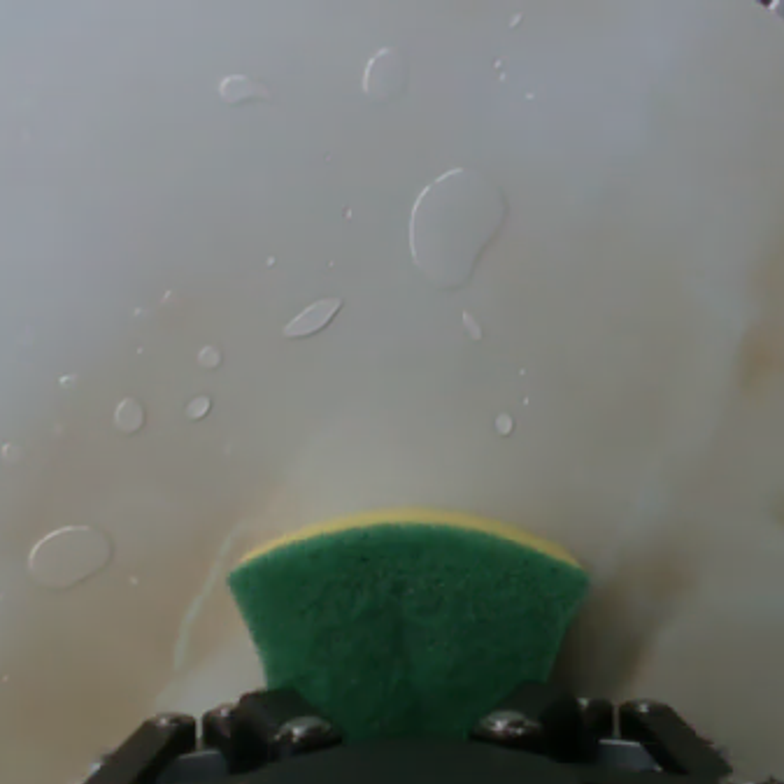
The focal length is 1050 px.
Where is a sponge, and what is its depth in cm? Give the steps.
Pixel: (408, 603)
Opposite edges: (249, 631), (570, 616)
Span in the image = sqrt((570 - 249)^2 + (631 - 616)^2) = 321 px
Actual span ≈ 5.7 cm
Depth = focal length * actual span / span in the image = 1050 * 5.7 / 321 = 18.6 cm
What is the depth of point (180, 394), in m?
0.260
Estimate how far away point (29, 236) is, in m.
0.257
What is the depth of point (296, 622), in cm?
17.8
